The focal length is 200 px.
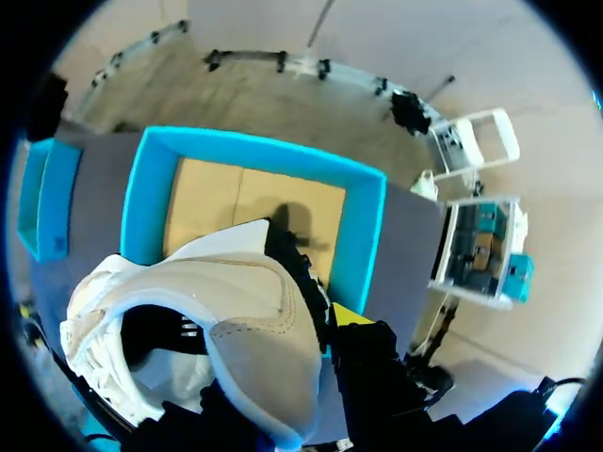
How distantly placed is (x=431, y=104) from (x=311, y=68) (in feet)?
3.665

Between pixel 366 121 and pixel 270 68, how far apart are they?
32.12 inches

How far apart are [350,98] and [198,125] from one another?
42.78 inches

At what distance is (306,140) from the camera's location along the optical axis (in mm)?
1142

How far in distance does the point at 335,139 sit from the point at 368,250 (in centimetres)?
110.6

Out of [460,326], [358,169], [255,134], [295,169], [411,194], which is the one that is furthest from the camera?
[460,326]

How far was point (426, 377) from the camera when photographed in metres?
0.967

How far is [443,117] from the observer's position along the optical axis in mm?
1425

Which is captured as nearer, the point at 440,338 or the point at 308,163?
the point at 308,163

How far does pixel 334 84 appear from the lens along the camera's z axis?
3.882 ft

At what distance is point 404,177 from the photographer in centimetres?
135.4

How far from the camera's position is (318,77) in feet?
3.775

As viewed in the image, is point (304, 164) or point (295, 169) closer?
point (304, 164)

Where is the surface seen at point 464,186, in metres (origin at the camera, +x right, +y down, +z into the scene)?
(1.596, -0.476, 1.630)

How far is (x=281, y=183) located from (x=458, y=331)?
6.691 ft

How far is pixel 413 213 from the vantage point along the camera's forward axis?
0.470 metres

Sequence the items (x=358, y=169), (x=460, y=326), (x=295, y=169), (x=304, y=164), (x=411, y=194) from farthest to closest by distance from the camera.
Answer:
(x=460, y=326), (x=411, y=194), (x=295, y=169), (x=304, y=164), (x=358, y=169)

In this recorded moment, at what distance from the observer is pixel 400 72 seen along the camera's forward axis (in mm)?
1039

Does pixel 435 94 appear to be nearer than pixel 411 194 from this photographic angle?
No

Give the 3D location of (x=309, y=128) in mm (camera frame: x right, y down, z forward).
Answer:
(-34, -657, 1146)

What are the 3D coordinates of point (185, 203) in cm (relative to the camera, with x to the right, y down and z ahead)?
(-24.9, -5.3, 32.1)

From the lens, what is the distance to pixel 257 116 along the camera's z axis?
1058 millimetres

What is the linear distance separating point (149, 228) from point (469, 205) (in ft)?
6.158
